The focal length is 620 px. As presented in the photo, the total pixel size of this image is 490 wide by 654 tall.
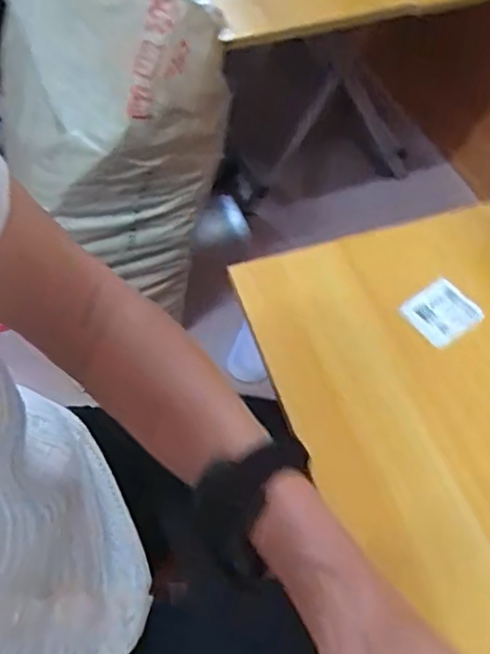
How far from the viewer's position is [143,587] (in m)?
0.445

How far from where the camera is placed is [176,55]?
24.49 inches

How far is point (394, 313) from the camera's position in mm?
510

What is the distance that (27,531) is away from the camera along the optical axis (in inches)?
13.32

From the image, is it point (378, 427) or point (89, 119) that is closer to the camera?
point (378, 427)

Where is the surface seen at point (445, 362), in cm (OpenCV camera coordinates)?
(16.1, 2.8, 48.9)

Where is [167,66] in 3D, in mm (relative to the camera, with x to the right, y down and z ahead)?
(-78, -262, 613)

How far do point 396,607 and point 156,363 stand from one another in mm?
162

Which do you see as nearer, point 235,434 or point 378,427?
point 235,434

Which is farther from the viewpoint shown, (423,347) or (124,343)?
(423,347)

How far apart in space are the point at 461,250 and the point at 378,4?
17.55 inches

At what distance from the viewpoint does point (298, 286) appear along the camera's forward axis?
52.6 centimetres

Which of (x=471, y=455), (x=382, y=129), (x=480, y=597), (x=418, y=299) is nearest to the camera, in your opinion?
(x=480, y=597)

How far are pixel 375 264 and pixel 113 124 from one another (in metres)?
0.312

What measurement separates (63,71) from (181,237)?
0.267 m

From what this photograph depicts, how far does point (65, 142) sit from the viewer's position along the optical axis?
26.87 inches

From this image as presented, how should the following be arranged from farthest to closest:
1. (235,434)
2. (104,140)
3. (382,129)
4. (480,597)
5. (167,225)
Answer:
(382,129) → (167,225) → (104,140) → (480,597) → (235,434)

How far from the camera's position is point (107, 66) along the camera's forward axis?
61.6 cm

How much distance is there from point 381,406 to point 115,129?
396mm

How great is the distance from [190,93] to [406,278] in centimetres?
32.6

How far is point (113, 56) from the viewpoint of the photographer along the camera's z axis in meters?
0.608

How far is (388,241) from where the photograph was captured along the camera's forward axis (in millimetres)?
567

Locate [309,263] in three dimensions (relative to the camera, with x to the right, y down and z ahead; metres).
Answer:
(0.057, -0.056, 0.537)
